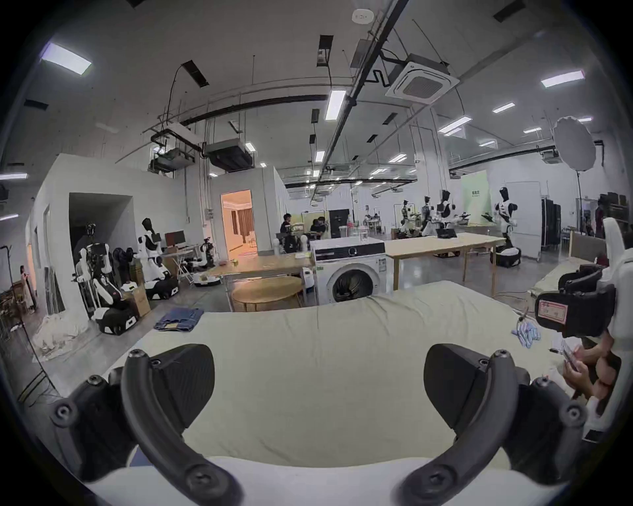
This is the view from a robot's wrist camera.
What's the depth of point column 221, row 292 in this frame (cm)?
about 302.6 cm
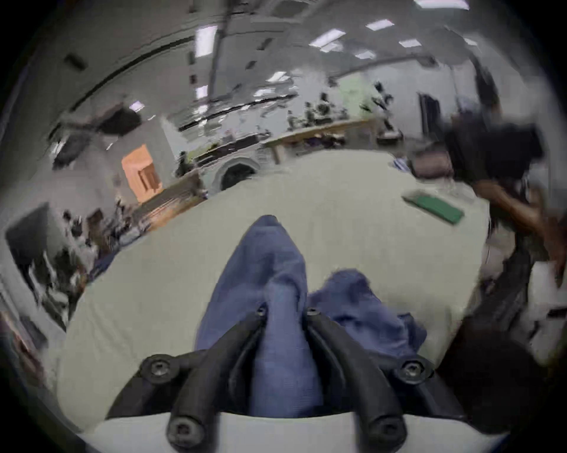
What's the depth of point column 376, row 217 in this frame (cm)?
about 32.0 cm
